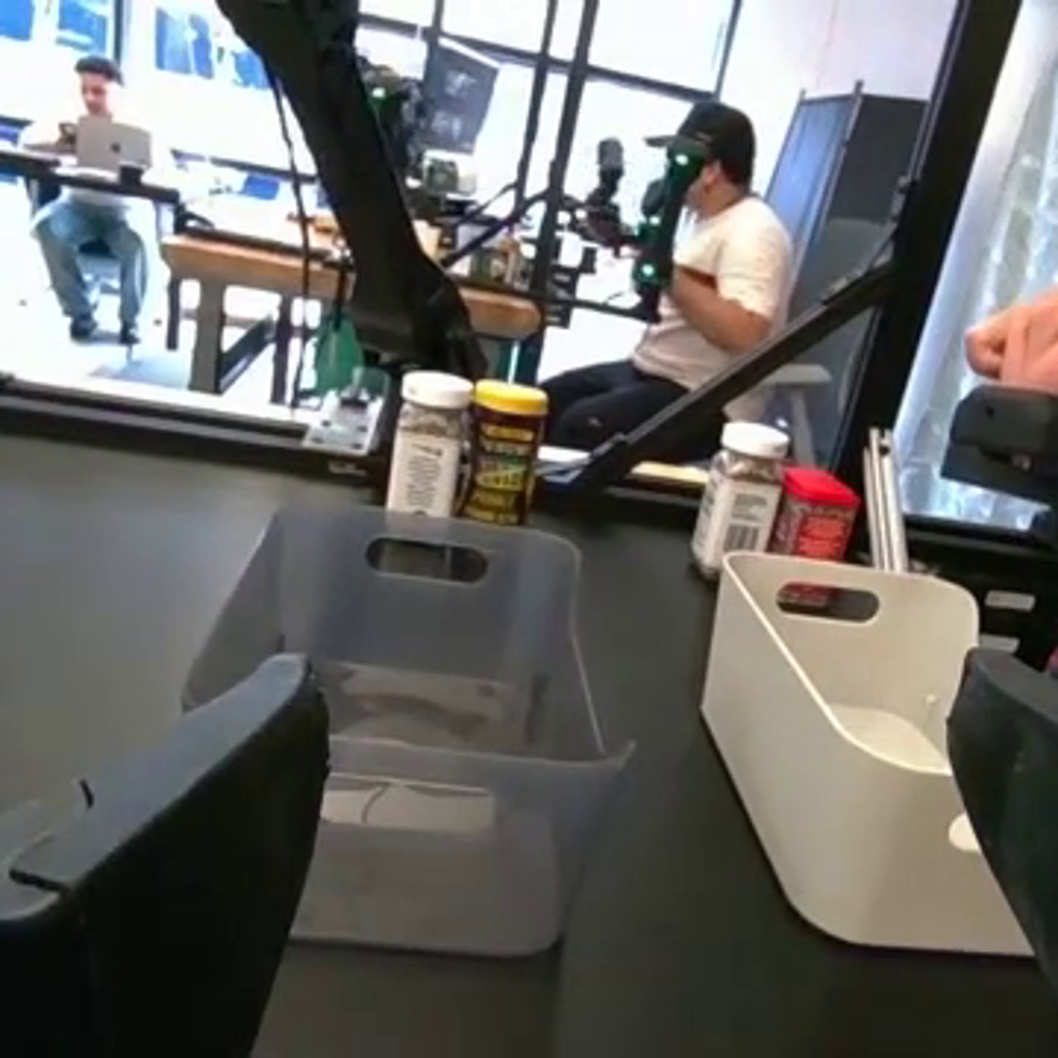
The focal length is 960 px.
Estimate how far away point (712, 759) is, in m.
0.488
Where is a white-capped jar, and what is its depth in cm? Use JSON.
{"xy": [747, 468], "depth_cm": 66.2}
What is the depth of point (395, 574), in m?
0.494
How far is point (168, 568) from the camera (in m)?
0.560
